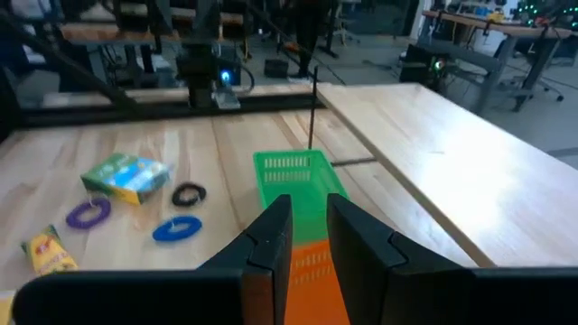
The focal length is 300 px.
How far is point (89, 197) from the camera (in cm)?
43.0
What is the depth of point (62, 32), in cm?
132.9
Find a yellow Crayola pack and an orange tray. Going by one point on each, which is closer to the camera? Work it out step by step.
Yellow Crayola pack: pixel (127, 176), depth ≈ 43.4 cm
Orange tray: pixel (316, 307), depth ≈ 31.0 cm
Depths: 31.0 < 43.4
Closer to the camera: orange tray
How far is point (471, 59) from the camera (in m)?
2.949
